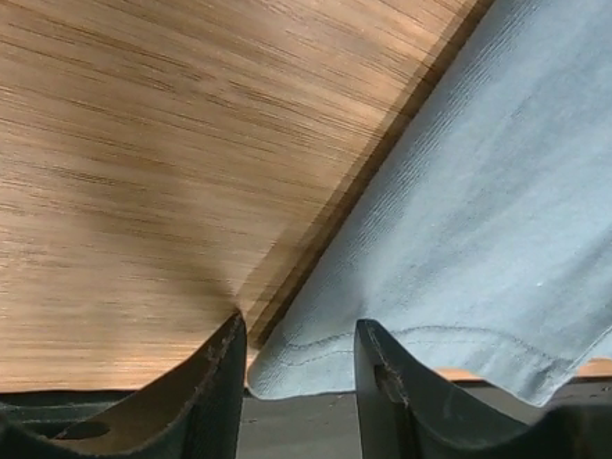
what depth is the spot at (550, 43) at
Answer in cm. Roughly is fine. The camera is 11 cm from the spot at (550, 43).
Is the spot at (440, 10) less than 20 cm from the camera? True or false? True
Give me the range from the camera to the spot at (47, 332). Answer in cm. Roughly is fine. Depth: 12 cm.
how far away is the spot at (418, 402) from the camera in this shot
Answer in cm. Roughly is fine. I'd say 8 cm.
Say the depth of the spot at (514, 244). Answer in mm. Roughly 157 mm from the viewpoint.
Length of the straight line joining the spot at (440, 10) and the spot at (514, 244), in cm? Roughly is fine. That's roughly 8 cm.
